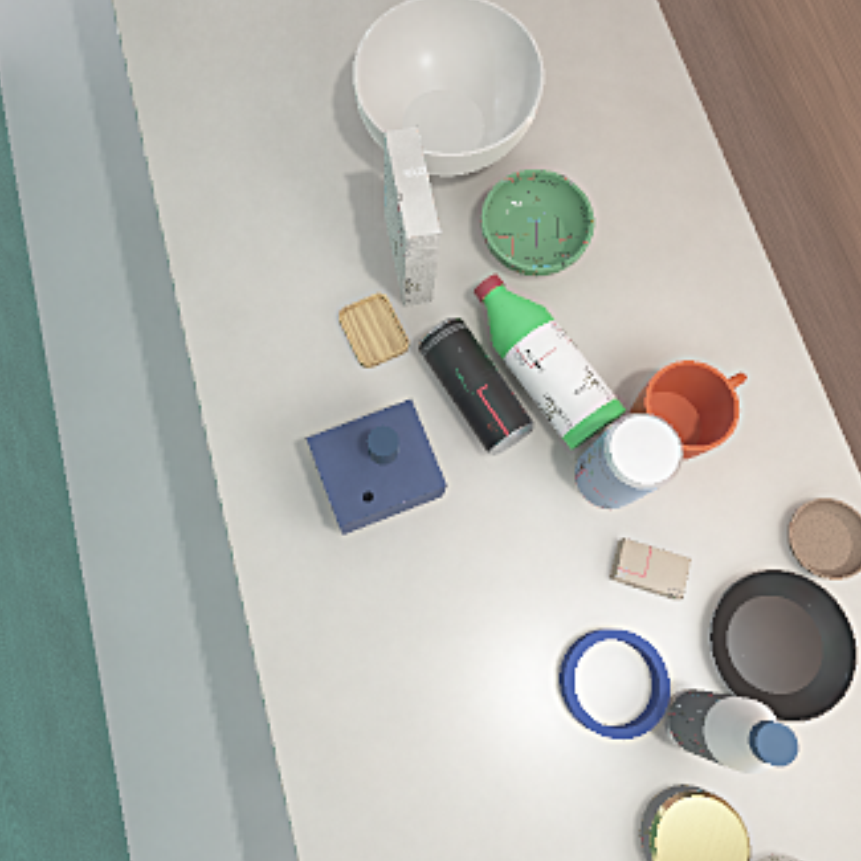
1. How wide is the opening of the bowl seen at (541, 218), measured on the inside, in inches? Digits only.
4
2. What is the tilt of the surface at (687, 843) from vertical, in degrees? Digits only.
90
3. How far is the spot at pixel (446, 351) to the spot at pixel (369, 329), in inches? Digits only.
4
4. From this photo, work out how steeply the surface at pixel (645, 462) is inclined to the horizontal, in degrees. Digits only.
0
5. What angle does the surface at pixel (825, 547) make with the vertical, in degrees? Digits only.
90
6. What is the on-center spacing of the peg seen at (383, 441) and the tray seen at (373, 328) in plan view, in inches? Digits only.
5
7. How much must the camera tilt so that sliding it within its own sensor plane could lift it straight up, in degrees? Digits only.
76
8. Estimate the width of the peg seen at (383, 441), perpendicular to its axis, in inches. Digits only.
1
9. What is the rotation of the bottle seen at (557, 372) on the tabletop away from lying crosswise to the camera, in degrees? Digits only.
55
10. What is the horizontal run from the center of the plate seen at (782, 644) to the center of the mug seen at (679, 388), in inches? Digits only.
9
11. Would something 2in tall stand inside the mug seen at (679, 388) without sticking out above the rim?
yes
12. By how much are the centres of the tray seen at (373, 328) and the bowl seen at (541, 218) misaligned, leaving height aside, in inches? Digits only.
8
